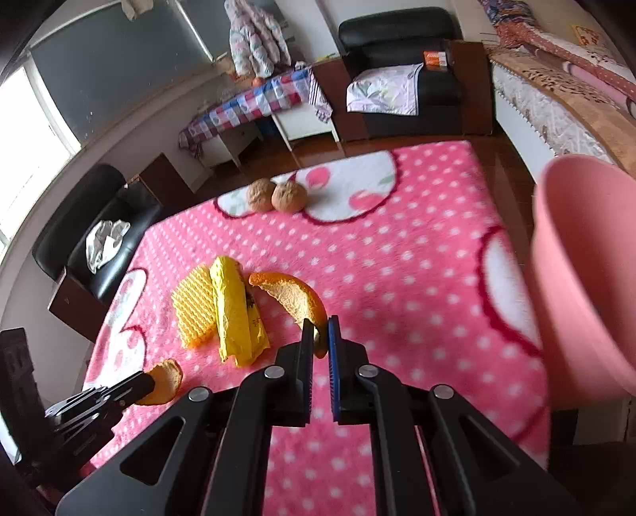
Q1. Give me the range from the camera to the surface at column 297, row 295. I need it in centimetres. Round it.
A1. about 14 centimetres

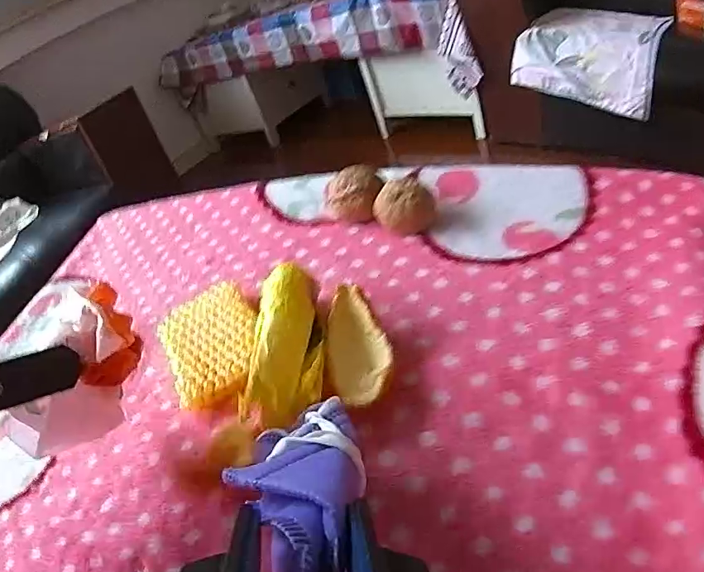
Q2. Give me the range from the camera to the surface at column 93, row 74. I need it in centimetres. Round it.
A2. about 168 centimetres

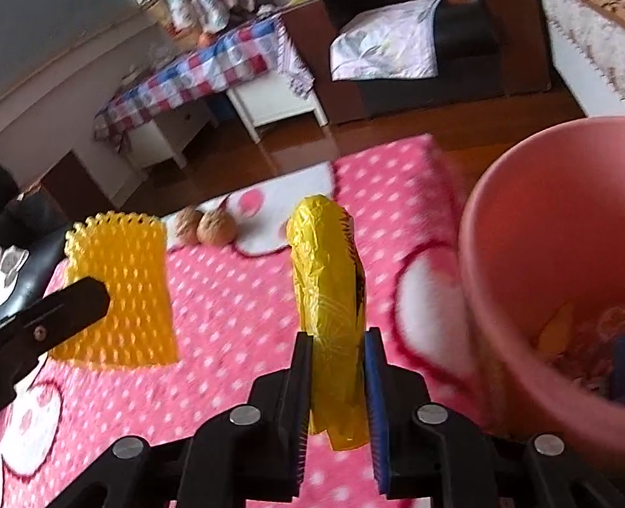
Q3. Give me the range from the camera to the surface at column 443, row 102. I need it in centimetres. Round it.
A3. about 130 centimetres

